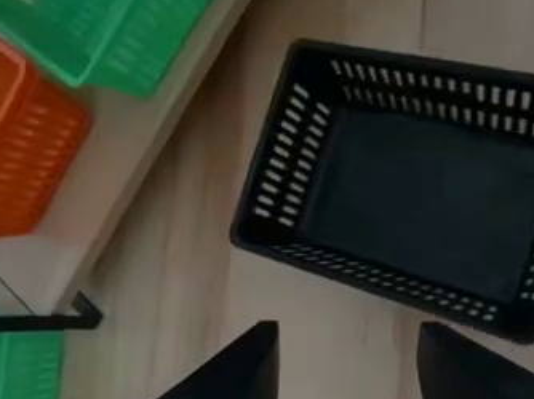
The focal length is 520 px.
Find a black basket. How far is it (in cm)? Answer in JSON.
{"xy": [426, 165], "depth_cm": 29.0}
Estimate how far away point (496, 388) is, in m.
0.07
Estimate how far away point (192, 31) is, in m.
0.30
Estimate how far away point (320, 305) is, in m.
0.30
